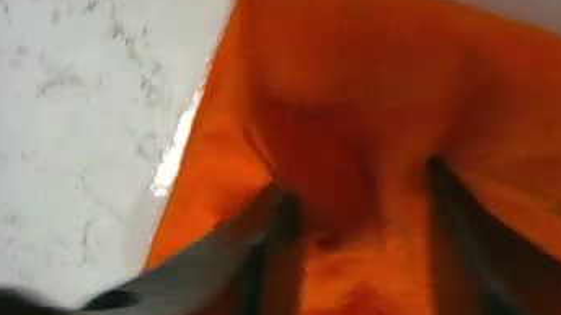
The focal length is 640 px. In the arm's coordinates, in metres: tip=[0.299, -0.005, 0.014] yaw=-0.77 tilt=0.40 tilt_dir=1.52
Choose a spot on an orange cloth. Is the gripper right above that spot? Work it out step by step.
Orange cloth: at (348, 77)
Going straight down, the gripper lands at: (363, 179)
Offset right in the picture ≈ -0.003 m
Offset up in the picture ≈ 0.028 m
Picture right, in the arm's axes = (cos(yaw), sin(yaw)) = (cos(-0.77), sin(-0.77)) = (0.718, -0.696)
Picture up, in the arm's axes = (-sin(yaw), cos(yaw)) = (0.696, 0.718)
Move = offset right × picture right + offset up × picture up = -0.003 × (0.718, -0.696) + 0.028 × (0.696, 0.718) = (0.017, 0.022) m
Goal = tip + move = (0.299, -0.005) + (0.017, 0.022) = (0.316, 0.017) m
Distance to move = √(0.017² + 0.022²) = 0.028 m
Lined up (within 0.02 m)? 0.028 ≥ 0.02, so no
